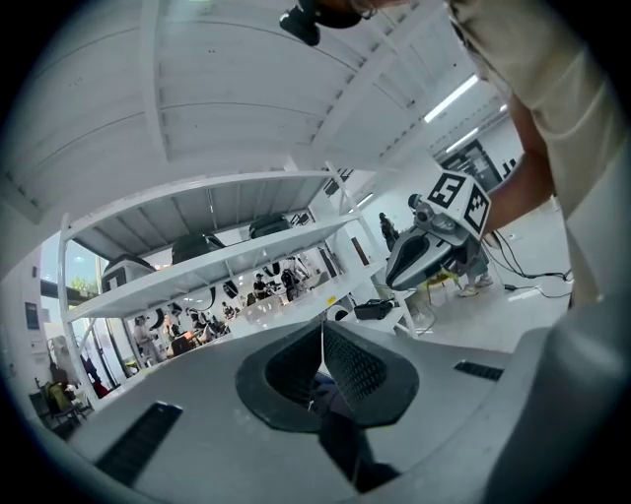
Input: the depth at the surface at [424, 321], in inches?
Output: About 59.4 in.
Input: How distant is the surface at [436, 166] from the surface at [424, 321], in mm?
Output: ~4358 mm
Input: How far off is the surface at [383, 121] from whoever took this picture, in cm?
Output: I'd estimate 207.6 cm.
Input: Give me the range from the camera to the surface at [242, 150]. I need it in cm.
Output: Somewhere near 146.1 cm.
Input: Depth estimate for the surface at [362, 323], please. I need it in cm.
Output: The depth is 115.4 cm.
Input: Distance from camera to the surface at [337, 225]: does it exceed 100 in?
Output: Nope
